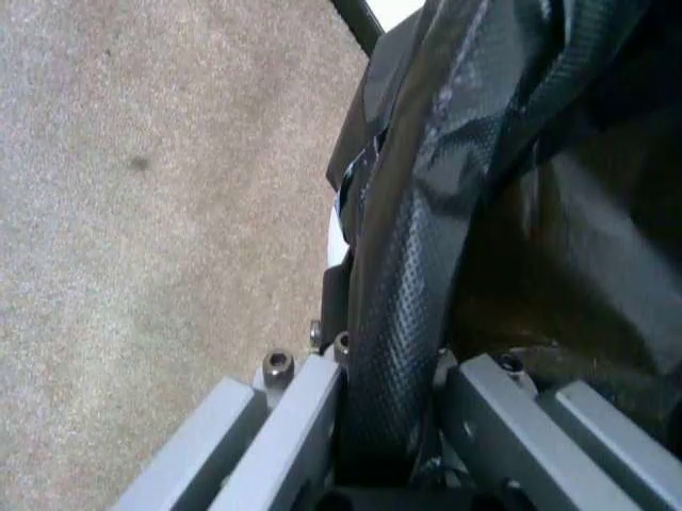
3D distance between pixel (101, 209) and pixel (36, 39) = 0.131 m.
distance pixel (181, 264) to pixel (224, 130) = 0.142 m.
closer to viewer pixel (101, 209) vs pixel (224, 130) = Pixel (101, 209).
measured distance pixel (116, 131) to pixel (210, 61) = 0.129 m.
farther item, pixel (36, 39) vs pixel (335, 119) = Pixel (335, 119).
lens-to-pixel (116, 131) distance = 0.377 m.
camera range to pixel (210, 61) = 0.431 m.
